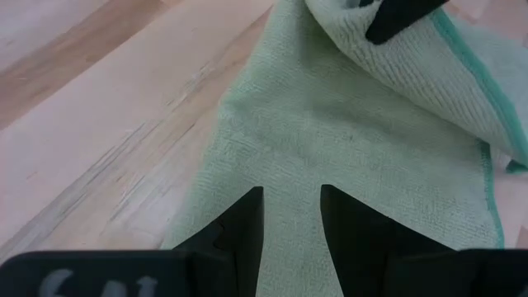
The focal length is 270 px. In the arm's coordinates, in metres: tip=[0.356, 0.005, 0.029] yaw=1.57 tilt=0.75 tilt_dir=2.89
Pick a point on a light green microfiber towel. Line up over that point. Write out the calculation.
Light green microfiber towel: pixel (360, 116)
Where the gripper would land: (273, 209)
Offset right in the picture ~ 0.054 m
Offset up in the picture ~ 0.057 m
Picture right, in the arm's axes = (cos(yaw), sin(yaw)) = (cos(1.57), sin(1.57)) = (0.001, 1.000)
Picture up, in the arm's axes = (-sin(yaw), cos(yaw)) = (-1.000, 0.001)
Move = offset right * picture right + offset up * picture up = 0.054 * (0.001, 1.000) + 0.057 * (-1.000, 0.001) = (-0.057, 0.054) m
Target = tip + move = (0.356, 0.005) + (-0.057, 0.054) = (0.299, 0.059) m
Length of the move = sqrt((-0.057)**2 + 0.054**2) = 0.079 m
Lined up to begin with (within 0.02 m)? 0.079 >= 0.02, so no
